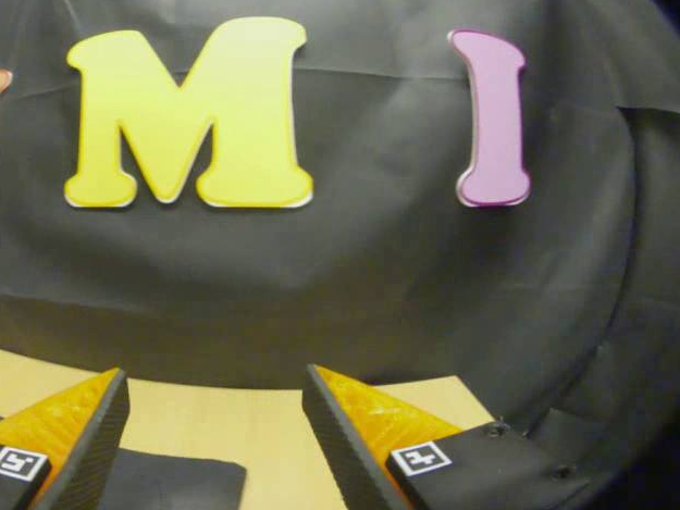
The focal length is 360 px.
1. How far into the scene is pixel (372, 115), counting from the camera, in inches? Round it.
19 inches
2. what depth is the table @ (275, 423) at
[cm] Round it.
53 centimetres
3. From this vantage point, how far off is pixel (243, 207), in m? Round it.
0.49 metres
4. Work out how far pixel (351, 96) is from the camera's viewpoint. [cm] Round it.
48 centimetres
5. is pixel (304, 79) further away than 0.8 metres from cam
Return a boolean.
false
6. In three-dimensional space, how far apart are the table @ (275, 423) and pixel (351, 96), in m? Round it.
0.60 metres
